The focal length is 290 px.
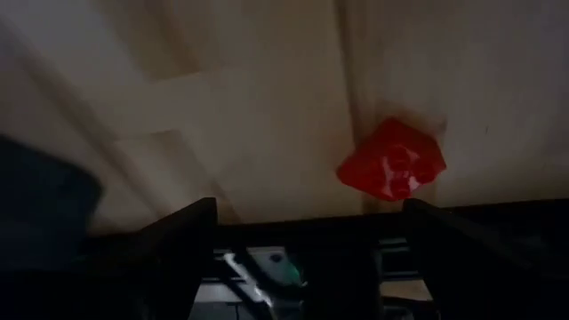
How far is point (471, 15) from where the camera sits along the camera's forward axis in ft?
0.346

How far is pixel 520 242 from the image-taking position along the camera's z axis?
0.173 m

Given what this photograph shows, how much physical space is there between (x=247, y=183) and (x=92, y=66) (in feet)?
0.338

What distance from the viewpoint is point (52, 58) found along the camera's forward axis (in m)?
0.132

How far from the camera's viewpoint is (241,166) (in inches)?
6.91

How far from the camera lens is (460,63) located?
0.119 m

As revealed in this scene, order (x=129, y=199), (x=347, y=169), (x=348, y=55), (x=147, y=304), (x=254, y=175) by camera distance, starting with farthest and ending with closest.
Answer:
(x=129, y=199) > (x=254, y=175) > (x=347, y=169) > (x=348, y=55) > (x=147, y=304)

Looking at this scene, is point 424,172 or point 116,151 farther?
point 116,151

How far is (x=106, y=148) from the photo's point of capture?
0.174 metres

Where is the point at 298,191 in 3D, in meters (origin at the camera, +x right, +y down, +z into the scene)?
(0.008, 0.019, 0.189)

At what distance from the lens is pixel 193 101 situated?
0.471 ft

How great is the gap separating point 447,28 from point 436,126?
49 millimetres

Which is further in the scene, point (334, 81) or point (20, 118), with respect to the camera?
point (20, 118)

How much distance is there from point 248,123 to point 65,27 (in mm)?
88

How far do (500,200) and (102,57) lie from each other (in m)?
0.236

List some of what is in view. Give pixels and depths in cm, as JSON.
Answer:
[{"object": "red block", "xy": [391, 158], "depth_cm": 13.7}]

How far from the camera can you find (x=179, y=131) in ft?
0.521

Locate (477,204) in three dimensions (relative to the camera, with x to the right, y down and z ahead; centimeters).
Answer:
(12.4, 2.7, 18.5)
